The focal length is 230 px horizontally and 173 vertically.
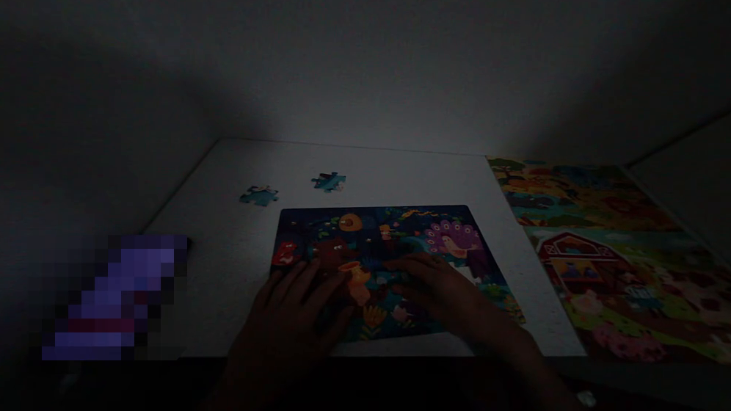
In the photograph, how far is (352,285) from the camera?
28.6 cm

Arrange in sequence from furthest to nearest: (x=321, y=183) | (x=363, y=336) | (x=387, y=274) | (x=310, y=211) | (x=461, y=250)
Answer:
(x=321, y=183), (x=310, y=211), (x=461, y=250), (x=387, y=274), (x=363, y=336)

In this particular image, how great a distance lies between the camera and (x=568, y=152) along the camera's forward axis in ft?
1.67

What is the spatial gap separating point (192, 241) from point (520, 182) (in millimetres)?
581

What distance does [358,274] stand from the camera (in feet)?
0.98

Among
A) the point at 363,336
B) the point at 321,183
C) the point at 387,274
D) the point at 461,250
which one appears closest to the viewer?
the point at 363,336

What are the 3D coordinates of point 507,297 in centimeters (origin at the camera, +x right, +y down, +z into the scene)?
(18.5, 16.0, 28.7)

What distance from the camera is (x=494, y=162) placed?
0.49 meters

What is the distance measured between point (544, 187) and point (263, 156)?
56.3 cm

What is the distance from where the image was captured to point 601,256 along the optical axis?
0.34 m

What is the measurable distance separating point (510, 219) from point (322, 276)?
0.33 metres

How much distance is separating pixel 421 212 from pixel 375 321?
0.22m

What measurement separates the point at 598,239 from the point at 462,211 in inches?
9.17

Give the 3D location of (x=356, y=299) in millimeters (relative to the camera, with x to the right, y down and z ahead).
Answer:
(-11, 152, 275)

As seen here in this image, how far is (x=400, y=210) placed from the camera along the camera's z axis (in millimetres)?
378

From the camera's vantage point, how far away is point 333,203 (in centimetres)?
37.8

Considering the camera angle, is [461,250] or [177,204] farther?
[177,204]

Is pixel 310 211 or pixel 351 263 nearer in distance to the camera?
pixel 351 263

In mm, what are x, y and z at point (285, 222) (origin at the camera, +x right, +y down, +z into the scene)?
(-121, 35, 353)

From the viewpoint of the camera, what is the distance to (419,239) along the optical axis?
1.116 feet

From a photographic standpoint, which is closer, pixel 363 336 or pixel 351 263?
pixel 363 336

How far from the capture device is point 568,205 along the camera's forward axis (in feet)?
1.36

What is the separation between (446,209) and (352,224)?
165mm
